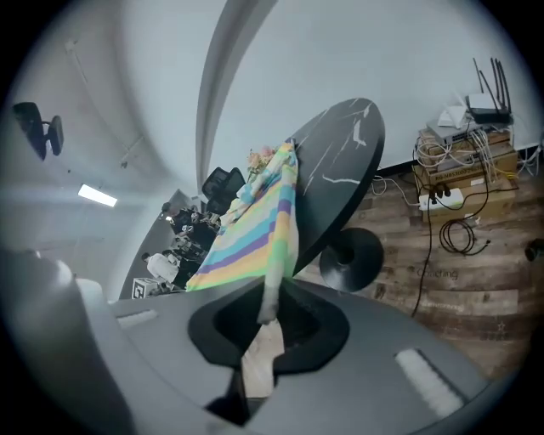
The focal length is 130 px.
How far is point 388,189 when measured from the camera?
0.746 m

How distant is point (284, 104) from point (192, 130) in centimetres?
106.0

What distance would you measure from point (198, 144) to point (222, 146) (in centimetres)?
35.6

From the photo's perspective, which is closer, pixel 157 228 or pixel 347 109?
pixel 347 109

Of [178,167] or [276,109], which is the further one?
[178,167]

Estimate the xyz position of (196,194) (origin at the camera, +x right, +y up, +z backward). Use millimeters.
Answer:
(-2432, 577, -3576)

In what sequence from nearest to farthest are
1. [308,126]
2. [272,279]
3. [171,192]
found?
[272,279]
[308,126]
[171,192]

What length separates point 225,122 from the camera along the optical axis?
106.7 cm

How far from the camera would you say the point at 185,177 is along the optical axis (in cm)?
273.6

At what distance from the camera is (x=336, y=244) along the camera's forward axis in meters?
0.663

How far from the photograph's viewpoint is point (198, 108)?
836 millimetres

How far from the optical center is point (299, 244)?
0.129 meters

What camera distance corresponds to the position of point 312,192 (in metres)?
0.160

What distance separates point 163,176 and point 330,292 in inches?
185.15

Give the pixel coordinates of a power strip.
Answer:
[450, 204]

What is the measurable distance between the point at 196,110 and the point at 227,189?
80.6 centimetres

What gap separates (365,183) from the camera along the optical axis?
114 mm

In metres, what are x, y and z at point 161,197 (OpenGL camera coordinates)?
(-3.375, 0.479, -3.063)
